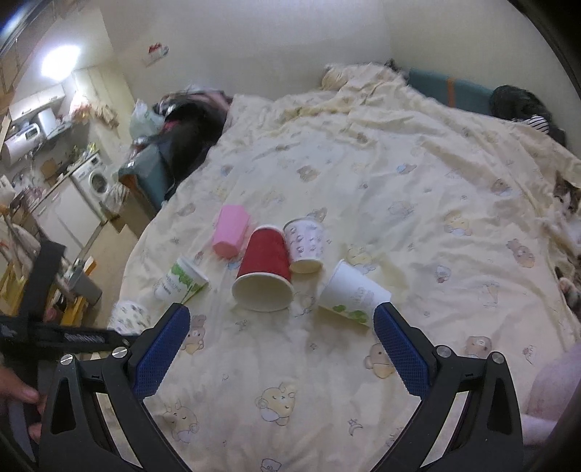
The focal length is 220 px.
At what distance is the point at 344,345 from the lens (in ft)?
0.842

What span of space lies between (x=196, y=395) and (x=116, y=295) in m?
1.404

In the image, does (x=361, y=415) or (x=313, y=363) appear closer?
(x=361, y=415)

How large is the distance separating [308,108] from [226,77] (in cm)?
75.7

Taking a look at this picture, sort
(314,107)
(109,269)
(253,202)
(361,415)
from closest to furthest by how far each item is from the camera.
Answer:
(361,415) < (253,202) < (314,107) < (109,269)

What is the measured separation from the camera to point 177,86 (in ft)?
4.058

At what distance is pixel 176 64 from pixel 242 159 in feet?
4.233

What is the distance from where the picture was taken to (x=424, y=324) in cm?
23.3

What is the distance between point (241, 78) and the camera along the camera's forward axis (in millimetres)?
1266

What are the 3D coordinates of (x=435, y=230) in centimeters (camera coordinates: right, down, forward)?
(26.8, -1.9, 32.1)

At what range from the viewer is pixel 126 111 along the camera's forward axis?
7.760 ft

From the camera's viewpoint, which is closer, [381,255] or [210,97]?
[381,255]

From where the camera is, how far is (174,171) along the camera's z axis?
0.695m

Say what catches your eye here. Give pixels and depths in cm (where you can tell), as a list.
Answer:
- cat (570, 214)
- cream bear-print bedspread (417, 189): 40.1 cm

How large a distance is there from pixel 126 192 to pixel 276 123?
775 mm

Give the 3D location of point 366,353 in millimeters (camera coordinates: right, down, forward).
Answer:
(107, 140, 239)

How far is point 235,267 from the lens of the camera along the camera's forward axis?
40.1cm

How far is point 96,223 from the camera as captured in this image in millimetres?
2004
